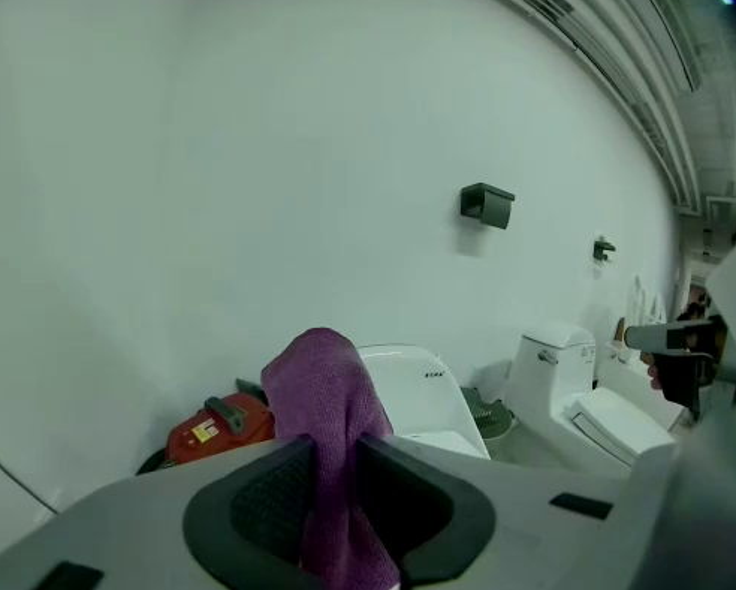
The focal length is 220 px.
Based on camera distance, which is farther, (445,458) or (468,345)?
(468,345)

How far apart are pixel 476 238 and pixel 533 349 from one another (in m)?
0.469

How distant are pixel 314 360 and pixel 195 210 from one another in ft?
2.467

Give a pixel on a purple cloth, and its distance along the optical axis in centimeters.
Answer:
(328, 439), 8.5 centimeters

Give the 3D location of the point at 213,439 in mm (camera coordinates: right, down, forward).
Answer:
(-342, 321, 369)

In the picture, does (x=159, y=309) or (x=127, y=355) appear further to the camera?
(x=159, y=309)

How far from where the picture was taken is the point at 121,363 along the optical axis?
389 mm

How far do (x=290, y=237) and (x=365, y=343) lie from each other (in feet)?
1.473

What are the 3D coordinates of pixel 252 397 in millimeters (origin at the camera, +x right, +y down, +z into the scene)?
(-319, 283, 532)

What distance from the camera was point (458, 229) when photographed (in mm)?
849

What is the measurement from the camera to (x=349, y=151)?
0.687 meters

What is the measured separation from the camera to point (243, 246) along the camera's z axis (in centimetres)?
63.7

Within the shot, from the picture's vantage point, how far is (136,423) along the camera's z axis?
0.387 m

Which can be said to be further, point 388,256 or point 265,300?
point 388,256

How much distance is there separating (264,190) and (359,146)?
34.1 centimetres

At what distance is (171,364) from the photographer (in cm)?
60.2

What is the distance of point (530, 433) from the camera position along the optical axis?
711 mm

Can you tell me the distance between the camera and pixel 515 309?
3.319ft
